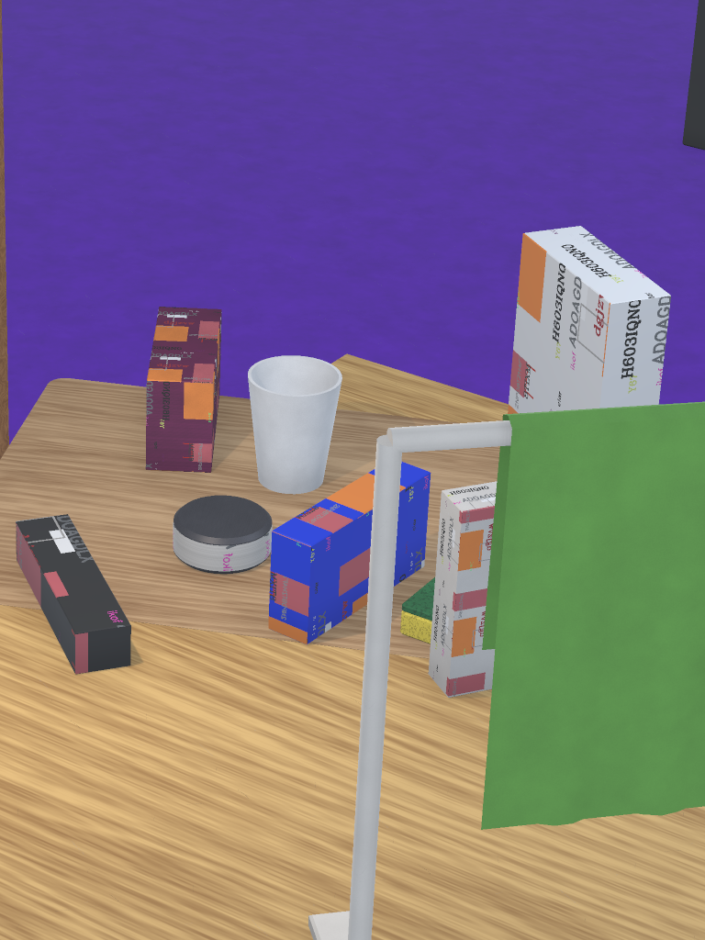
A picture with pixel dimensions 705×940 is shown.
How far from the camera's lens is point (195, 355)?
2.35 meters

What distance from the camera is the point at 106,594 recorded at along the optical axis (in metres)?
2.07

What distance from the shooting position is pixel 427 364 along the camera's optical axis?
4473mm

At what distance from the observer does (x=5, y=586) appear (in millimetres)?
2150

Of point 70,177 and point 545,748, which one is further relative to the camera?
point 70,177

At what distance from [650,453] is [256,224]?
3.52 metres

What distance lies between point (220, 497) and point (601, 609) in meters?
0.71

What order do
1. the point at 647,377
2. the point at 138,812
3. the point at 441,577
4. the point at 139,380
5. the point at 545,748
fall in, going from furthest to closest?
the point at 139,380, the point at 647,377, the point at 441,577, the point at 138,812, the point at 545,748

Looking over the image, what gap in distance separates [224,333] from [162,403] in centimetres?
224.2

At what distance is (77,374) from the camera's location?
4374 mm

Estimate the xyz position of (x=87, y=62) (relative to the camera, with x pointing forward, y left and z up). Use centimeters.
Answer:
(581.3, 60.1, 92.4)

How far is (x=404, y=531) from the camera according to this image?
2.16m

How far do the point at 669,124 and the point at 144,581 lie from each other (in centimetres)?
367.3

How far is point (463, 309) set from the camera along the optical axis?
4690 millimetres

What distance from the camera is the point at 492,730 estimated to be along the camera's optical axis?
1602 mm

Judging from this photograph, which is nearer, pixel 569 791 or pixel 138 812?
pixel 569 791

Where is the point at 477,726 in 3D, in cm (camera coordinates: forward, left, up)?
(199.5, -9.8, -20.0)
